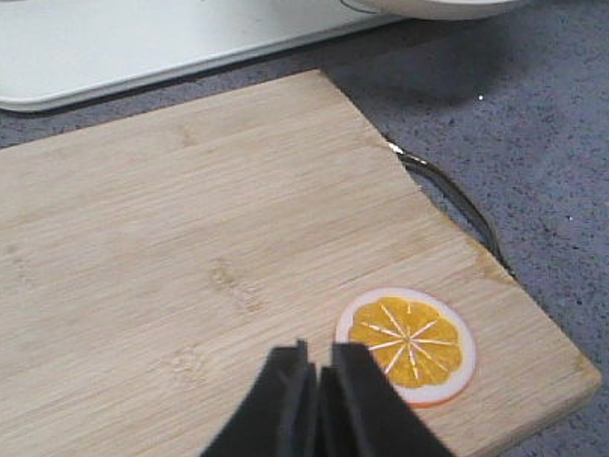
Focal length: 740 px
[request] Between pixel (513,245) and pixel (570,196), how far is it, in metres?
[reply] My estimate is 0.05 metres.
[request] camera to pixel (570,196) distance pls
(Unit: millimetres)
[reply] About 404 millimetres from the camera.
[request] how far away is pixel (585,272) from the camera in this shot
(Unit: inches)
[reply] Estimated at 14 inches.
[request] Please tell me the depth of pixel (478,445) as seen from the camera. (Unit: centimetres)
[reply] About 28 centimetres from the camera.
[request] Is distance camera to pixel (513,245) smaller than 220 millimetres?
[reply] no
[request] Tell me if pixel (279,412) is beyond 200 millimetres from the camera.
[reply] no
